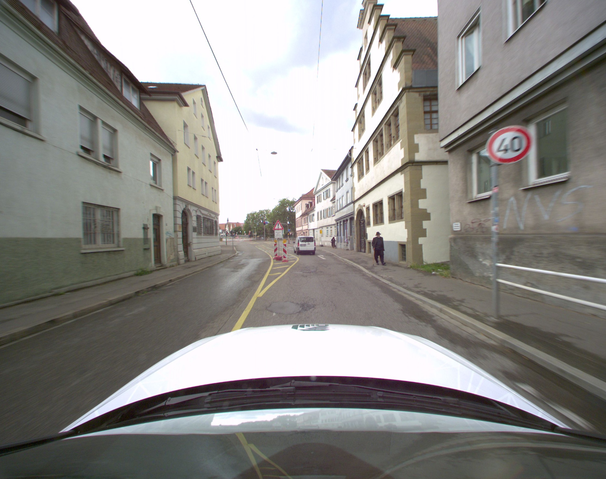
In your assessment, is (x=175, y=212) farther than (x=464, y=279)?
Yes

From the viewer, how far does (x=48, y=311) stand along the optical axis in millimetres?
5134

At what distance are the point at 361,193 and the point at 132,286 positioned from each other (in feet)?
51.2

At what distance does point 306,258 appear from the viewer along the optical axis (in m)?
18.9

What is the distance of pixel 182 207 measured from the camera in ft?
51.7

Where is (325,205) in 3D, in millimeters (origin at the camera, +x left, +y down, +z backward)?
(-3113, -5625, -39139)

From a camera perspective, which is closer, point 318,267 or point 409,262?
point 409,262

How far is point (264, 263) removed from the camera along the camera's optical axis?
15.0 m

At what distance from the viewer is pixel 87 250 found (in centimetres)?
780

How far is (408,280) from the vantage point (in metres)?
7.76

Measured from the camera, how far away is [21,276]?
18.9 feet

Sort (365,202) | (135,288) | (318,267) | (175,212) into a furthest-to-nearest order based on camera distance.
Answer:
1. (365,202)
2. (175,212)
3. (318,267)
4. (135,288)

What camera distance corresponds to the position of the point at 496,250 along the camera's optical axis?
5.53 meters

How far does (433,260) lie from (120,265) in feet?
43.8

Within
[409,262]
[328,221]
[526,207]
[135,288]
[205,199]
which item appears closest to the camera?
[526,207]

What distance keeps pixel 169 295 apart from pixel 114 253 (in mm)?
4468

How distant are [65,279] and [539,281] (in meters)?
12.3

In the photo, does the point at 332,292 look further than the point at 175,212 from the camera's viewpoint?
No

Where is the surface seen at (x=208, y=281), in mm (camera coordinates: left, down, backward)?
(3916, 1670, -8955)

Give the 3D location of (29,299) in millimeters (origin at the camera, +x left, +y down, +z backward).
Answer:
(7164, 1553, -5838)

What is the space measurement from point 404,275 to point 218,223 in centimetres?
2231

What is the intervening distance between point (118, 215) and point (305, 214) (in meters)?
43.1

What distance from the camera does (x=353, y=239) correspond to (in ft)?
77.9
